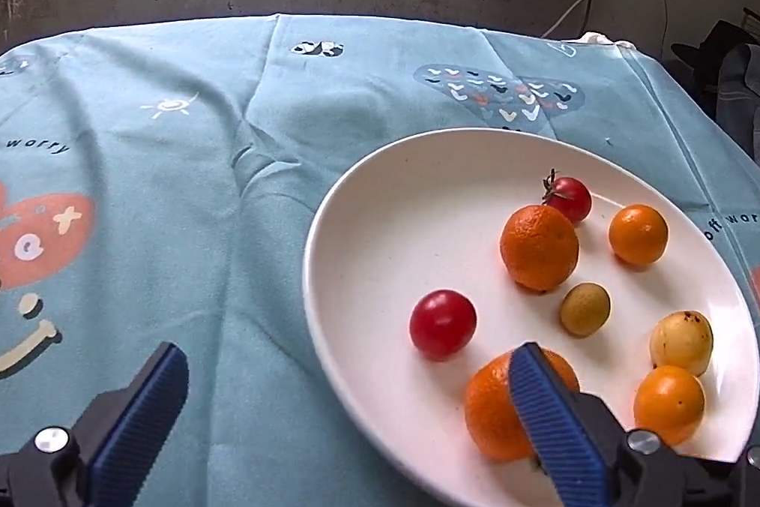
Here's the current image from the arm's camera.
Question: Going from the white plate at 414,217 to the red cherry tomato at 444,316, what are the camera-frame left/right, up/down and forward/back distances? [m] Count right and up and forward as positive.
Answer: (0.003, -0.042, -0.070)

Question: Is the red cherry tomato at 444,316 too big across to fit between gripper fingers set to 0.05 m? Answer yes or no.
Answer: no

